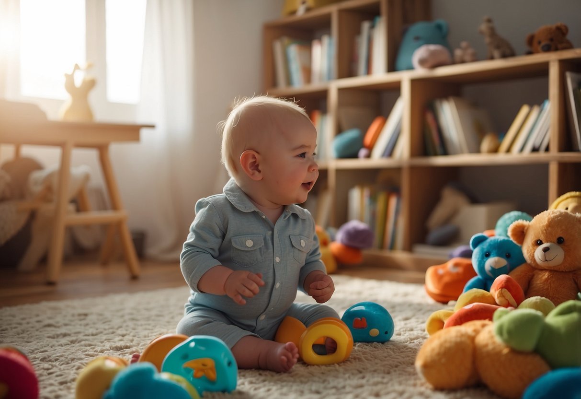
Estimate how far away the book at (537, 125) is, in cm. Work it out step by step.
Endpoints: (548, 99), (523, 153)
Actual span: about 18.7 cm
Span in the image = sqrt((548 - 523)^2 + (153 - 99)^2) = 60 px
Focal length: about 590 px
Distance = focal length * actual span / span in the image = 590 * 18.7 / 60 = 183.9 cm
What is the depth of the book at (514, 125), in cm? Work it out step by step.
Endpoints: (528, 104), (500, 153)
Actual span: about 18.5 cm
Span in the image = sqrt((528 - 500)^2 + (153 - 104)^2) = 56 px
Distance = focal length * actual span / span in the image = 590 * 18.5 / 56 = 194.9 cm
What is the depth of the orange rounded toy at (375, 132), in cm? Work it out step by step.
Endpoints: (381, 115), (365, 147)
Actual span: about 14.2 cm
Span in the image = sqrt((381 - 365)^2 + (147 - 115)^2) = 36 px
Distance = focal length * actual span / span in the image = 590 * 14.2 / 36 = 232.7 cm
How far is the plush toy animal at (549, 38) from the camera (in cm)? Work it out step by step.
Endpoints: (525, 40), (567, 35)
Actual span: about 13.0 cm
Span in the image = sqrt((567 - 525)^2 + (40 - 35)^2) = 42 px
Distance = focal length * actual span / span in the image = 590 * 13.0 / 42 = 182.6 cm
